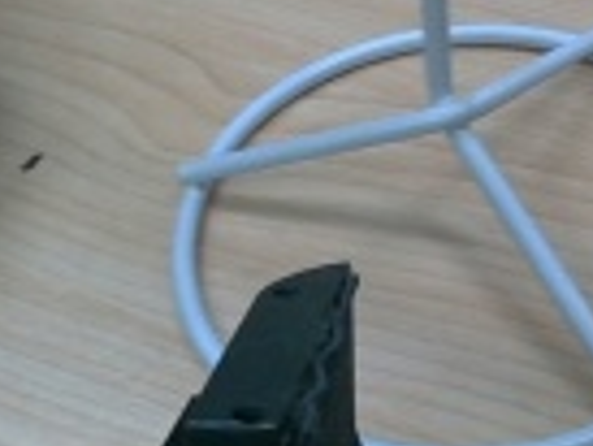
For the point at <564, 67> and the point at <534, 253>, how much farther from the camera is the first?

About 4.2cm.

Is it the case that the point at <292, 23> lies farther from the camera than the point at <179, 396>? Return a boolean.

True

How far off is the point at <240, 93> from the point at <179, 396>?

About 9.6cm.

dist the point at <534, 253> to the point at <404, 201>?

The distance is about 4.7cm.

